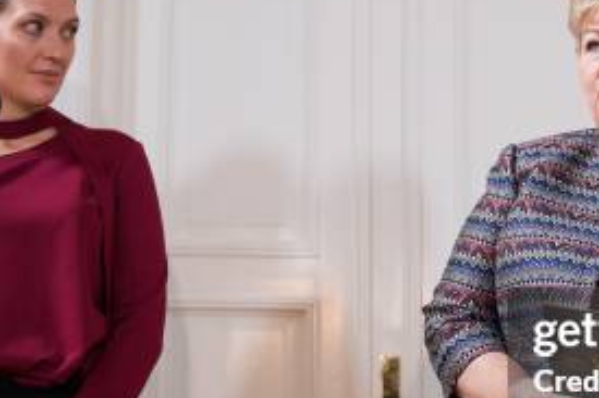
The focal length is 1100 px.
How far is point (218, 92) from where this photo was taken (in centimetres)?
288

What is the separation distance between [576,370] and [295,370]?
3.98 ft

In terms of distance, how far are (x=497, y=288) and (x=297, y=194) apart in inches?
43.3

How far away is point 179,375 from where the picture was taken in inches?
109

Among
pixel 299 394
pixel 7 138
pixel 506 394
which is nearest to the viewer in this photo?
pixel 506 394

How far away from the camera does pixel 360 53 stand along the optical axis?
288cm

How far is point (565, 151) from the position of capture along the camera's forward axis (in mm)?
1856

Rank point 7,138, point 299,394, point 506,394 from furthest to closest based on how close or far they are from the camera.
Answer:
point 299,394, point 7,138, point 506,394

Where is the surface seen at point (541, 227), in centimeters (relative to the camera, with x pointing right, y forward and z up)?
(39, 177, -5)

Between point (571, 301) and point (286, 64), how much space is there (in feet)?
4.56

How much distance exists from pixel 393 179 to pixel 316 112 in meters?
0.27

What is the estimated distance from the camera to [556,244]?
68.2 inches

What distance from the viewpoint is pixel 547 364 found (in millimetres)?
1676

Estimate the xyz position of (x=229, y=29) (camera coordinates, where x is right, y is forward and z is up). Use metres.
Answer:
(-0.18, 2.91, 0.45)

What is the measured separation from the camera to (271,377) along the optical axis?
2758 millimetres

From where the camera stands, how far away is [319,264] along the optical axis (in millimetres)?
2801

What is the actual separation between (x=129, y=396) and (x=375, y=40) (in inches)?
53.3

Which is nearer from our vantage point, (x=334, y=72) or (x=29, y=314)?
(x=29, y=314)

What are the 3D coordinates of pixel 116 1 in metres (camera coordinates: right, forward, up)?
(-0.47, 2.91, 0.52)

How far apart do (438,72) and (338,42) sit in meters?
0.28

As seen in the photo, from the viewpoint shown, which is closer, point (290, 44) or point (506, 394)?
point (506, 394)

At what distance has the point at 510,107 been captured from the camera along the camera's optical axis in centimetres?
283

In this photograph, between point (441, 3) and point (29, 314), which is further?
point (441, 3)
